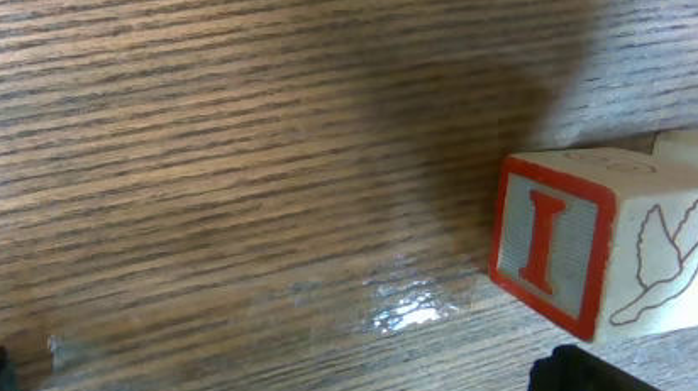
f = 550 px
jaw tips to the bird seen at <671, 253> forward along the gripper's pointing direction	1.1 cm
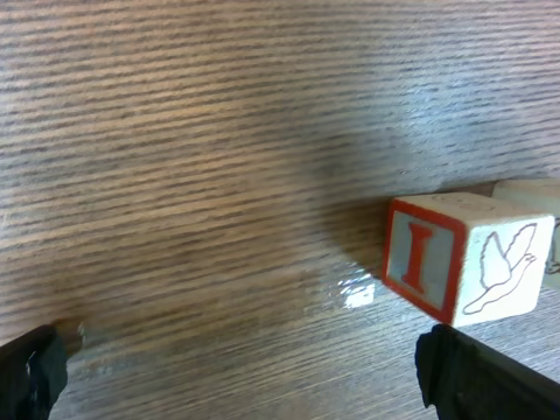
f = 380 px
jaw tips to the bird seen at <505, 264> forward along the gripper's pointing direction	1.1 cm
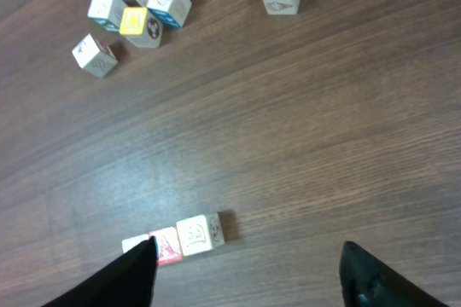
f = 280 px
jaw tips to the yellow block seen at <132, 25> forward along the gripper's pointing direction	24.5 cm
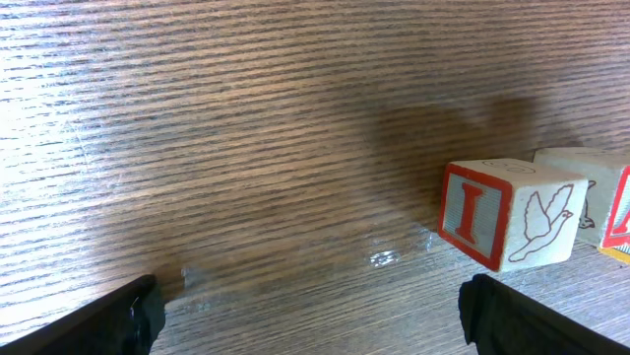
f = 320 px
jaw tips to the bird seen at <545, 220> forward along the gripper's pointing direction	1.0 cm
